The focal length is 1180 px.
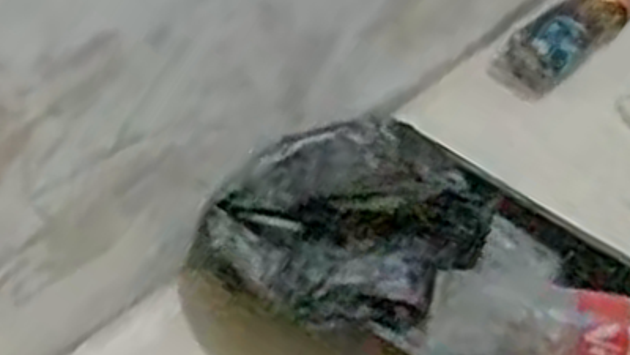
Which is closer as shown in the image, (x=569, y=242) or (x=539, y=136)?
(x=569, y=242)

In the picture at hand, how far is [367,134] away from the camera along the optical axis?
0.86m

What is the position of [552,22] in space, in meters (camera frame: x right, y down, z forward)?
(0.193, -0.126, 0.959)

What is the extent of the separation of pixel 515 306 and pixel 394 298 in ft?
0.27

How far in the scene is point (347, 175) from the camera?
816mm

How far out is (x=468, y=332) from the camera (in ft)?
2.56

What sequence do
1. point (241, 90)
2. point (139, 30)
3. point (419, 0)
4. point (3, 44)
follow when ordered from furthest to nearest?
1. point (419, 0)
2. point (241, 90)
3. point (139, 30)
4. point (3, 44)

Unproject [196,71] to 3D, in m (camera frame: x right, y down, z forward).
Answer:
(-0.073, -0.064, 0.725)

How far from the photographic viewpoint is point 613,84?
98.9 centimetres

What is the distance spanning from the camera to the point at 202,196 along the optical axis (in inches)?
32.17

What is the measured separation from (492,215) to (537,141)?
140 mm

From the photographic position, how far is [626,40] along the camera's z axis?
39.89 inches

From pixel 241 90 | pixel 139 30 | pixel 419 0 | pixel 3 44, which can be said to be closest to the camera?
pixel 3 44

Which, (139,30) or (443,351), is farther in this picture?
(443,351)

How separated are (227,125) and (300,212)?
0.07 meters

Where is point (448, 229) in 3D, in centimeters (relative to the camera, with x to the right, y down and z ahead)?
(9.2, 3.6, 81.4)

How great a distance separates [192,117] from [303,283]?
0.13m

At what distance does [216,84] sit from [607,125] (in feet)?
1.24

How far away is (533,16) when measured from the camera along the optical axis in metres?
0.99

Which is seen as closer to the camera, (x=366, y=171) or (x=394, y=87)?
(x=366, y=171)

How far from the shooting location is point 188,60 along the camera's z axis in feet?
2.33

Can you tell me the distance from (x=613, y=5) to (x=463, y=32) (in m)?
0.15

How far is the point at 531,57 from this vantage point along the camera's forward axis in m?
0.98
